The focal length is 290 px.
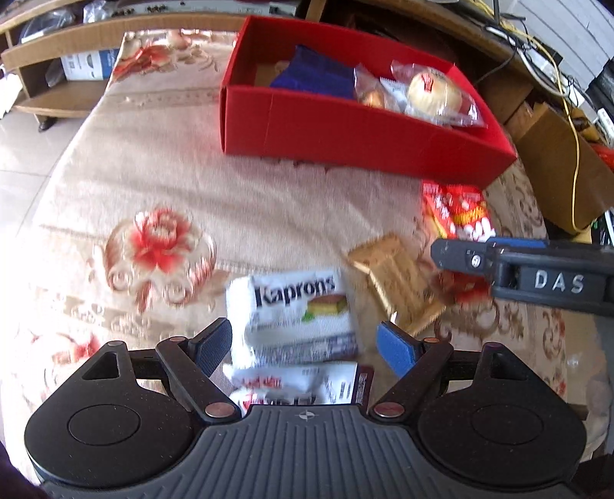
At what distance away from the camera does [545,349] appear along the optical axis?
0.732 feet

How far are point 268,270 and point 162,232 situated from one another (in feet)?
0.264

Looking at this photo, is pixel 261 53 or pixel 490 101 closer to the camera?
pixel 261 53

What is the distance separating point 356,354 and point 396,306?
4.7 centimetres

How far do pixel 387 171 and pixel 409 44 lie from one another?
29.9 centimetres

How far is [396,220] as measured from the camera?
235mm

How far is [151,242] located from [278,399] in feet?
0.435

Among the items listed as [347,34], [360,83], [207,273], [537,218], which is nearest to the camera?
[207,273]

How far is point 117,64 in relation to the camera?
0.268m

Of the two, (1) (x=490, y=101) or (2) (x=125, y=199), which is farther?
(1) (x=490, y=101)

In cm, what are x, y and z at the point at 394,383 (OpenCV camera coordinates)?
(6.1, 8.7, 18.0)

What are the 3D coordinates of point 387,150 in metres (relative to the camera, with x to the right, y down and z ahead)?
(0.069, -0.092, 0.224)

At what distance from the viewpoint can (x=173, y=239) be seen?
184 mm

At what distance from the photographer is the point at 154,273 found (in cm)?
17.2

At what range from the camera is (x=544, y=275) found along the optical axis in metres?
0.077

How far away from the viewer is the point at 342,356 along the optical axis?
16.6cm

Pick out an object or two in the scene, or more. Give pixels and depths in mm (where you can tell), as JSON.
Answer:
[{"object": "cardboard box", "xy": [556, 169]}, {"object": "floral cloth", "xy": [153, 245], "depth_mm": 178}]

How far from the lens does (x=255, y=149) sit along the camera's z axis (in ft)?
0.717
